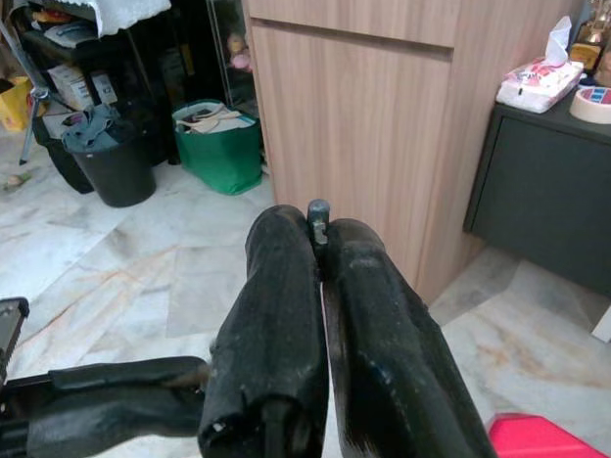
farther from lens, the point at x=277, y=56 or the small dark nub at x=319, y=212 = point at x=277, y=56
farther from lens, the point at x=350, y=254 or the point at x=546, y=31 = point at x=546, y=31
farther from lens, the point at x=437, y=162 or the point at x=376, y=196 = point at x=376, y=196
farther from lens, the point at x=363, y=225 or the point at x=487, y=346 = point at x=487, y=346
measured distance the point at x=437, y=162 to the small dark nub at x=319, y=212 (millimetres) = 748
